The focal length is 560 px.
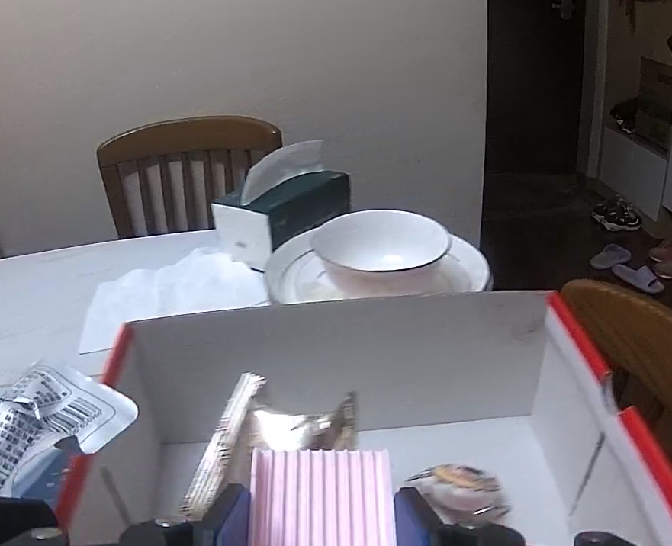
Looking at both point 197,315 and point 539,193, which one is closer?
point 197,315

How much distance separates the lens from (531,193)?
9.331 feet

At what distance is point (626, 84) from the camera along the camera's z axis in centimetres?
256.4

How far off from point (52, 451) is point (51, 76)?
4.261 feet

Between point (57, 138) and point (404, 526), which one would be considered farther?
point (57, 138)

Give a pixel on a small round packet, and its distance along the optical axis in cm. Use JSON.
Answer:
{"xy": [455, 483], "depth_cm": 29.9}

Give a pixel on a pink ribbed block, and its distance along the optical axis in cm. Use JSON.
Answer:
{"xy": [322, 505], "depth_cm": 14.4}

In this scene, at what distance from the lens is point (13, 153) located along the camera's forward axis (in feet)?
4.134

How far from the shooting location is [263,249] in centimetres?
60.5

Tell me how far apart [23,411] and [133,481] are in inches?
5.99

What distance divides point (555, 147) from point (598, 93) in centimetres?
41.6

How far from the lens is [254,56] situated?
48.92 inches

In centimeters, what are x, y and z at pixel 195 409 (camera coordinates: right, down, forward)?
(-9.8, 9.3, 37.8)

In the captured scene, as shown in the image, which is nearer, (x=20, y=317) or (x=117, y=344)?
(x=117, y=344)

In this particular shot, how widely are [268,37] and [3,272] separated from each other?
0.810 metres

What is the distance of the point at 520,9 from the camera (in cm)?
264.9

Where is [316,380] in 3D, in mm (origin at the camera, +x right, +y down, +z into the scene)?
(-13, 71, 375)

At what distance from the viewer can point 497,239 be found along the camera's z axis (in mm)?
2393

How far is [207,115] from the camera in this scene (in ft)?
4.239
